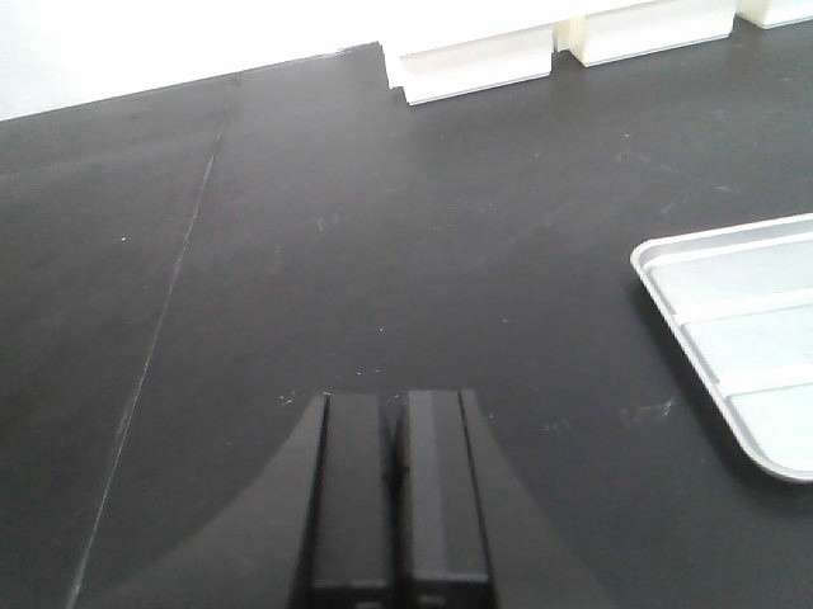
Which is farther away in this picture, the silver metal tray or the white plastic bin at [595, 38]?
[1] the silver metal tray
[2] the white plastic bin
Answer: [2] the white plastic bin
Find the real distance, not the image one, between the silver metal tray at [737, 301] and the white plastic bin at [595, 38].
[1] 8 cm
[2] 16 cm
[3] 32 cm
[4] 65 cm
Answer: [3] 32 cm
